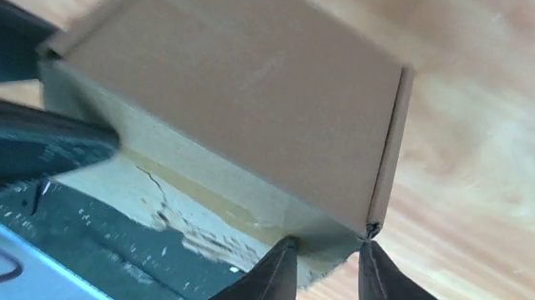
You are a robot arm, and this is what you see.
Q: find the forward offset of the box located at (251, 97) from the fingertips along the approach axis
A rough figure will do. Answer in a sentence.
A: In the gripper's forward direction, the gap from the tips to the box located at (251, 97) measures 1in.
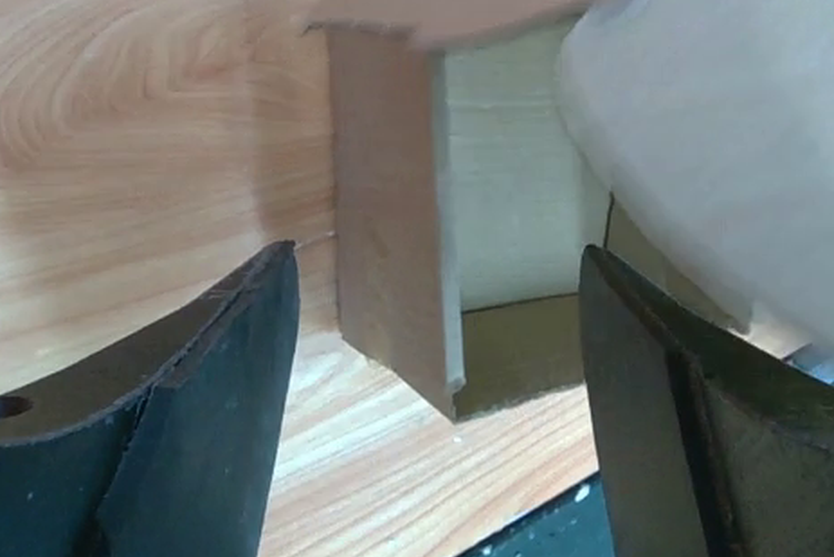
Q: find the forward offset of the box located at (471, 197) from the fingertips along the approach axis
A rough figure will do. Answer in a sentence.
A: In the gripper's forward direction, the gap from the tips to the box located at (471, 197) measures 3in.
